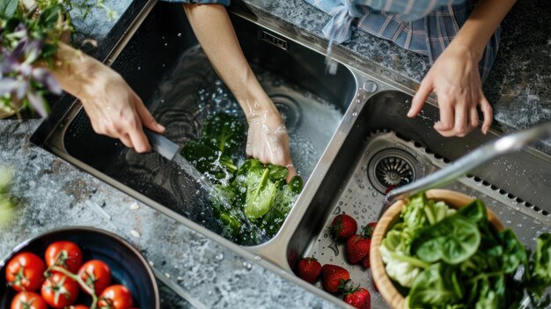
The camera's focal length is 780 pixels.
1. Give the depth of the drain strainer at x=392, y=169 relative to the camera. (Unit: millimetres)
1311
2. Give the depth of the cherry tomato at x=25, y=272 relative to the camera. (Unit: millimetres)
970
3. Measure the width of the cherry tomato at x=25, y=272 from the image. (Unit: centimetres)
5.0
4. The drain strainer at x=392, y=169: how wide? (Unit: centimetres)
8.5
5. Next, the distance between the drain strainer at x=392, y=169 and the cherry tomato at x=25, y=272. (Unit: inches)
24.6
